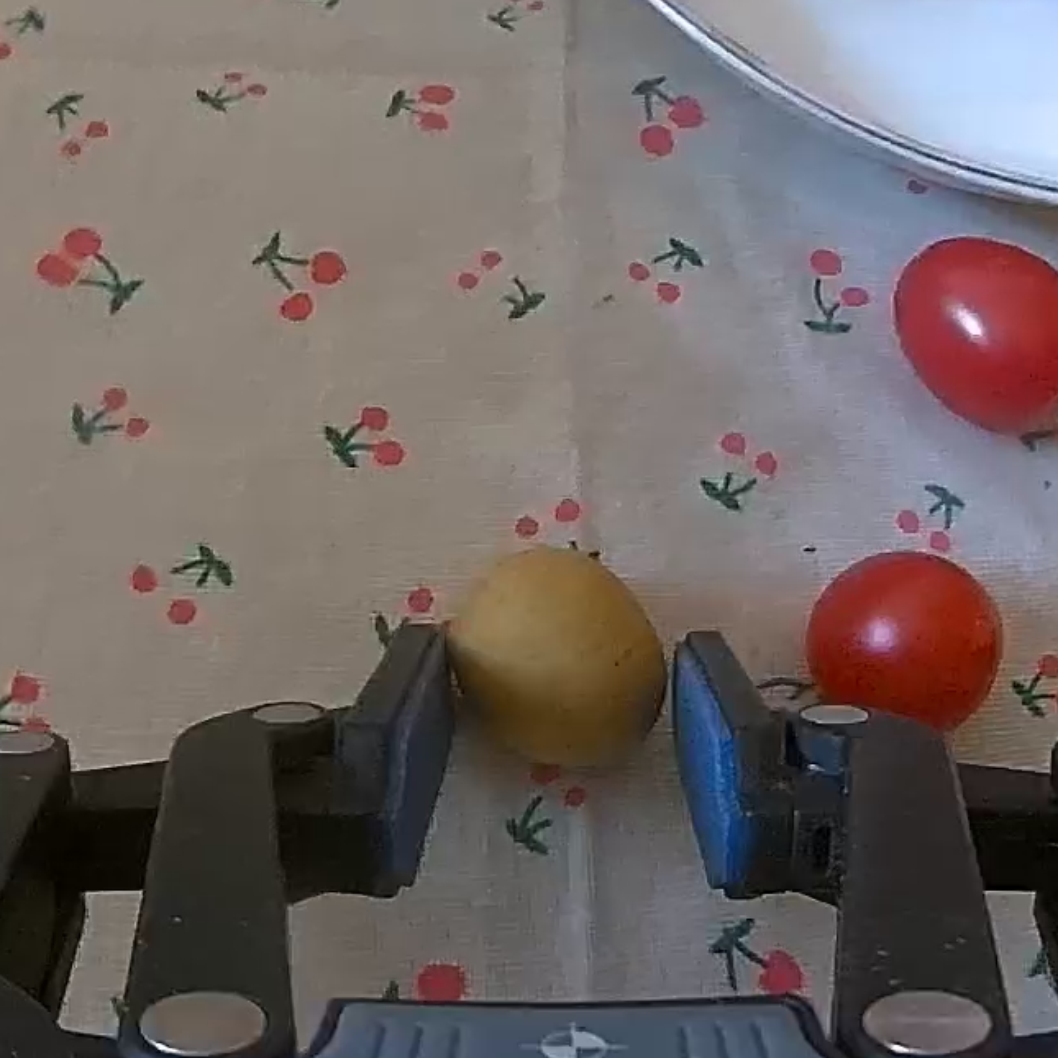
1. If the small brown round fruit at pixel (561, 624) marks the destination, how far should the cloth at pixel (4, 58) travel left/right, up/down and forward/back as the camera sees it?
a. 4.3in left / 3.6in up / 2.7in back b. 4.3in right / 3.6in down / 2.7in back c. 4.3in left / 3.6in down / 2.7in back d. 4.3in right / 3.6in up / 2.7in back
b. 4.3in right / 3.6in down / 2.7in back
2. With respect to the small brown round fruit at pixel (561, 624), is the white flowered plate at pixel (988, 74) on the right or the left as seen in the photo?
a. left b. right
b. right
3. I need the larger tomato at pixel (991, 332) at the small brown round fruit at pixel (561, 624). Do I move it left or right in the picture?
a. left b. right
a. left
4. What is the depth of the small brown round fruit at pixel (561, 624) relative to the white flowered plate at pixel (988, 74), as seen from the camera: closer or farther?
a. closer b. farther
a. closer
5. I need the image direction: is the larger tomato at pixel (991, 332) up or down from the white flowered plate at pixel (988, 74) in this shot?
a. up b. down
b. down
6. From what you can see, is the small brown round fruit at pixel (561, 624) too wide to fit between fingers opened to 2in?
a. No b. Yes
a. No
